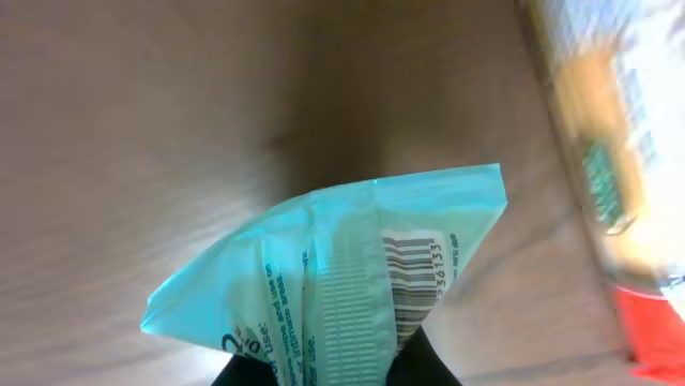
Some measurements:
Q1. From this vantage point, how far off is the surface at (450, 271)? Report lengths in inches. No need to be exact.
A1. roughly 3 inches

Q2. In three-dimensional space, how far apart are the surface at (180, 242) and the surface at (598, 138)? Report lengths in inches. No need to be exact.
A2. roughly 6 inches

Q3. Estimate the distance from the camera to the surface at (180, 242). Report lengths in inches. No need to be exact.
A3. roughly 5 inches

